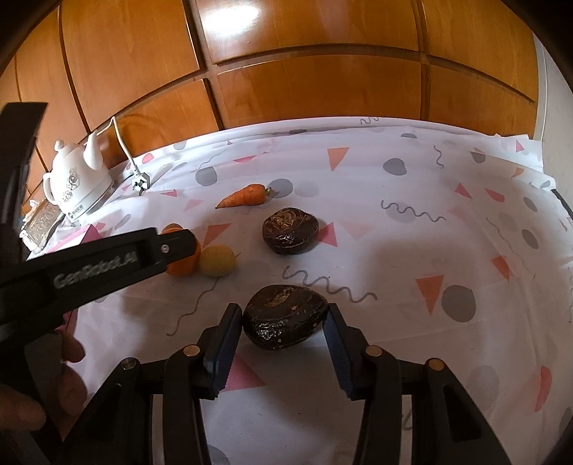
I want to know how far the dark wrinkled fruit located at column 285, row 320 is from the spot at column 430, row 231. Answer in centimeters.
14.9 cm
In this picture, how far from the camera is the dark wrinkled fruit located at column 285, row 320 in centimeters?
10.3 cm
Depth of the spot at column 376, row 312 from the viewer in centimeters?
12.5 cm
I need the depth offset of the spot at column 430, row 231 relative to the spot at column 118, row 362, please. Answer in centimeters.
4.4 cm
Which one is closer up, the spot at column 386, row 287 or the spot at column 317, row 390?
The spot at column 317, row 390
